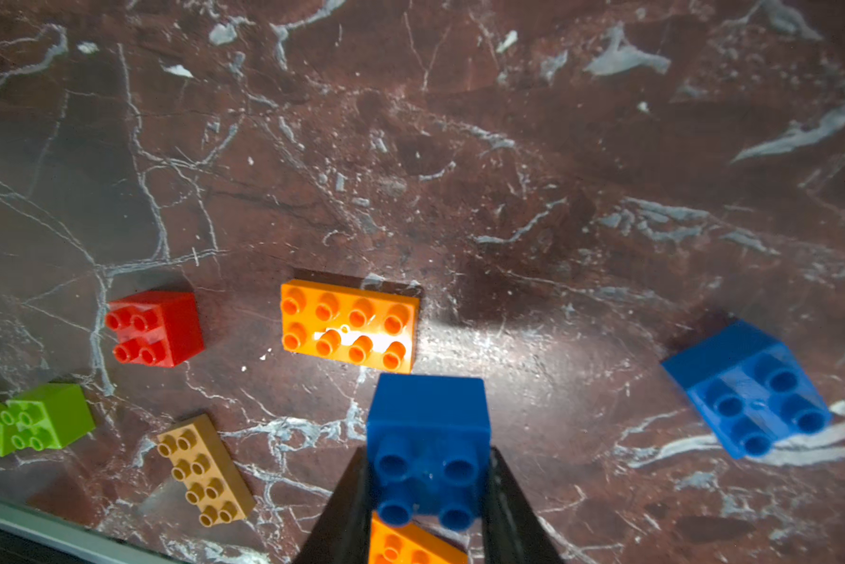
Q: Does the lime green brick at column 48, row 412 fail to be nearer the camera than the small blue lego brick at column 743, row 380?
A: yes
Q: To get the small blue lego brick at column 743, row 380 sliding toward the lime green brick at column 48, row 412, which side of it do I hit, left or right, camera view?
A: right
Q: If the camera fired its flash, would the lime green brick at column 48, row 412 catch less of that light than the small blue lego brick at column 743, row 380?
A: yes
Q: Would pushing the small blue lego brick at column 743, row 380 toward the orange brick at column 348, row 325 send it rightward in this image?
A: no
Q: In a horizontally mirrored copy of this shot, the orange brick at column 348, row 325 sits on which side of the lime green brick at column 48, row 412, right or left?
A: left
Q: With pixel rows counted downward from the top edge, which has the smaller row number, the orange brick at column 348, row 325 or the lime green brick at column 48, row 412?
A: the orange brick
